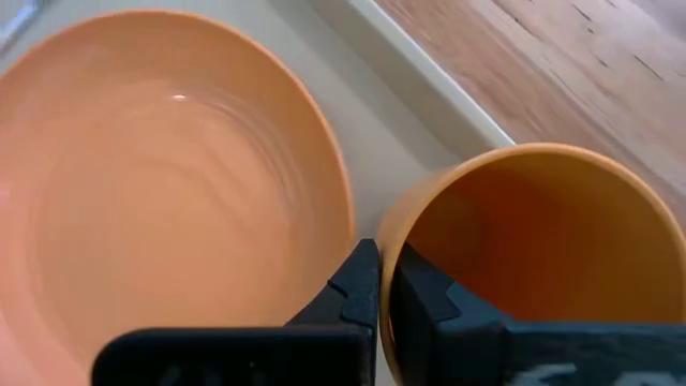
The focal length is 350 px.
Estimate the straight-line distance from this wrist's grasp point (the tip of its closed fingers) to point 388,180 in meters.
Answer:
0.093

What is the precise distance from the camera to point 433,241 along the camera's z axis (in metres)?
0.163

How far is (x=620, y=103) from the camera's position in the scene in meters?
0.184

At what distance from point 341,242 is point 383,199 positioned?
0.042 meters

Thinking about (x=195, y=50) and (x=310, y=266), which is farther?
(x=195, y=50)

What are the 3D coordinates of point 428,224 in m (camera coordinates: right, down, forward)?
(0.036, 0.014, 0.163)

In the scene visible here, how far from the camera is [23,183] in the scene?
0.727 ft

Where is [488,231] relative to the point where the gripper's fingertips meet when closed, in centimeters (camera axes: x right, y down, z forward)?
(5.0, -0.2, 4.4)

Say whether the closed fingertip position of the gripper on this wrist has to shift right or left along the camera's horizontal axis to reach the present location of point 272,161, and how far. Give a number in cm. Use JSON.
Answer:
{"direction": "left", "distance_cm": 5.5}

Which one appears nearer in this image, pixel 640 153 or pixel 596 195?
pixel 596 195

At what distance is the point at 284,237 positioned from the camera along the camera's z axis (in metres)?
0.193

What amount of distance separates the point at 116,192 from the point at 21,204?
63mm

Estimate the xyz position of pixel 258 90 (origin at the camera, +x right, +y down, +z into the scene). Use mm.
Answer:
(-51, -58, 193)

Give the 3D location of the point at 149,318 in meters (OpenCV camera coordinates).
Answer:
(-0.121, 0.075, 0.207)

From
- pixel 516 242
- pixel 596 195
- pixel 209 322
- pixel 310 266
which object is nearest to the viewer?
pixel 596 195

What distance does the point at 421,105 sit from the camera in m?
0.193

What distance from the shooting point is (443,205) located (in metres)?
0.160

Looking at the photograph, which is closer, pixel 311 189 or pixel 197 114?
pixel 311 189

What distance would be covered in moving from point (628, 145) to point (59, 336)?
338 millimetres

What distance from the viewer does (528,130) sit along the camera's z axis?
190 millimetres

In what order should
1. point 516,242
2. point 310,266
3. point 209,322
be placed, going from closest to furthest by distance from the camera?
point 516,242
point 310,266
point 209,322

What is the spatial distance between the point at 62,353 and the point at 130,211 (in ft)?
0.286

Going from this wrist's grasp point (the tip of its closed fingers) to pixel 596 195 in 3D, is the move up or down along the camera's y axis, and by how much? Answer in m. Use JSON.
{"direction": "up", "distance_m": 0.018}

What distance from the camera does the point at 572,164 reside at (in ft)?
0.306

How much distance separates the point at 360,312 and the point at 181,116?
19.8 centimetres

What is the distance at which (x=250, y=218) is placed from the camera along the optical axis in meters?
0.202

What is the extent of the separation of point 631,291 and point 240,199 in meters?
0.181
